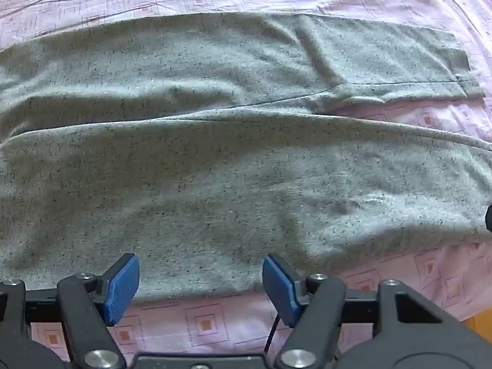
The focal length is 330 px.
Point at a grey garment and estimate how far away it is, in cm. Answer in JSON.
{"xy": [204, 192], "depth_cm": 32.6}
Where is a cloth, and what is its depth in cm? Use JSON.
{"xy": [171, 140], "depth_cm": 33.4}
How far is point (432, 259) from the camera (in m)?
0.282
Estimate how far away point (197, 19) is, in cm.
40.9
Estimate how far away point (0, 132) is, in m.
0.345
